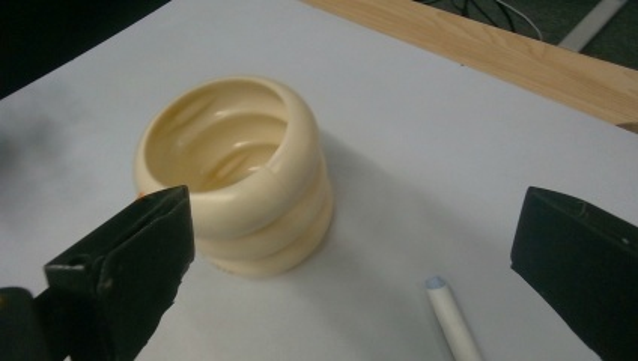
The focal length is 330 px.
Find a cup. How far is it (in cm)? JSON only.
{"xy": [229, 143], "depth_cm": 23.5}
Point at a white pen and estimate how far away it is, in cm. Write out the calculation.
Pixel: (453, 324)
Edges: (441, 326), (463, 315)
Size in the image = √((463 − 441)² + (326 − 315)²) = 25 px
Real size ≈ 1.4 cm
Depth = focal length × real size ÷ size in the image = 330 × 1.4 ÷ 25 = 18.5 cm
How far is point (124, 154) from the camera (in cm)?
31.1
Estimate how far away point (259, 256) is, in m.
0.19
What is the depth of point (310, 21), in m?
0.39
